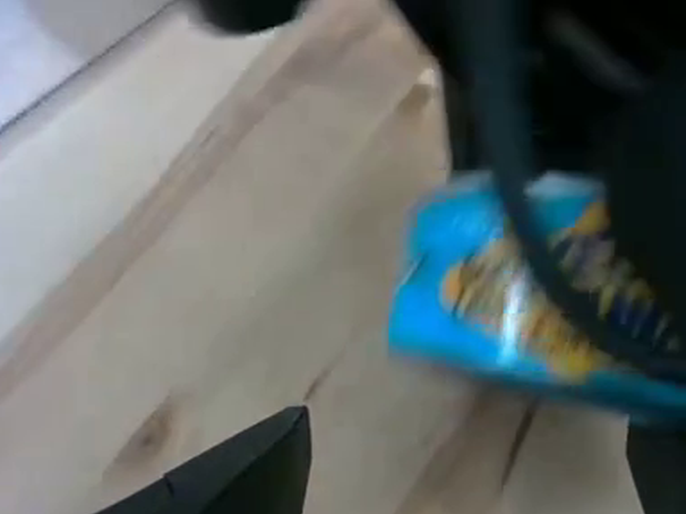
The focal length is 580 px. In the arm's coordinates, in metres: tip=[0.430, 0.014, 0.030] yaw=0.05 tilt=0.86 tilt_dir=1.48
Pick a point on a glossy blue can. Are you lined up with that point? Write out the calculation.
Glossy blue can: at (557, 326)
Where the gripper would land if lowered straight down: (475, 426)
Offset right in the image ≈ 0.006 m
Offset up in the image ≈ 0.008 m
Image right, in the arm's axes = (cos(yaw), sin(yaw)) = (cos(0.05), sin(0.05)) = (0.999, 0.050)
Image up, in the arm's axes = (-sin(yaw), cos(yaw)) = (-0.050, 0.999)
Move = offset right × image right + offset up × image up = 0.006 × (0.999, 0.050) + 0.008 × (-0.050, 0.999) = (0.006, 0.008) m
Goal = tip + move = (0.430, 0.014) + (0.006, 0.008) = (0.436, 0.022) m
Distance to move = √(0.006² + 0.008²) = 0.010 m
Lined up (within 0.02 m)? 0.010 < 0.02, so yes
